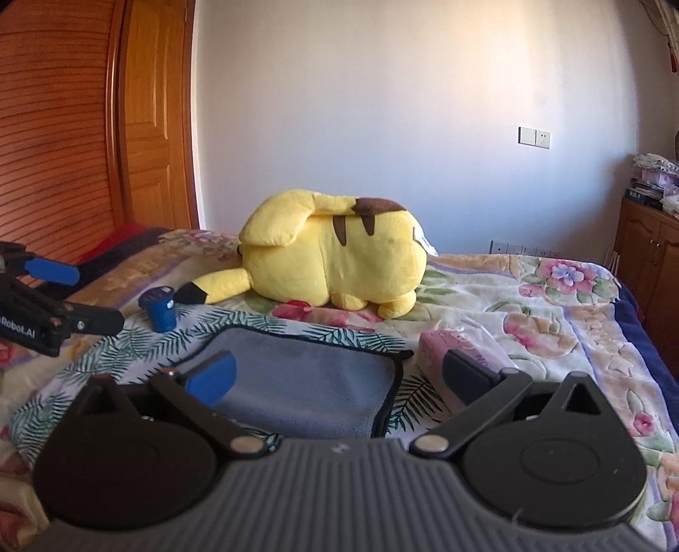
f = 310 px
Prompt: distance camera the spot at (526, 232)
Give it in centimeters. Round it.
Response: 137 centimeters

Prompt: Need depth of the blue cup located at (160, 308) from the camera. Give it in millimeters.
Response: 464 millimeters

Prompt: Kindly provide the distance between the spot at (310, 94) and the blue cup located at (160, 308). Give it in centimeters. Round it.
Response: 136 centimeters

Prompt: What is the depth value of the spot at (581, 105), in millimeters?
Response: 1013 millimeters

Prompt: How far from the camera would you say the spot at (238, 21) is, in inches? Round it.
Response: 51 inches

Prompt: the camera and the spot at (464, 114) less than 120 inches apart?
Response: Yes

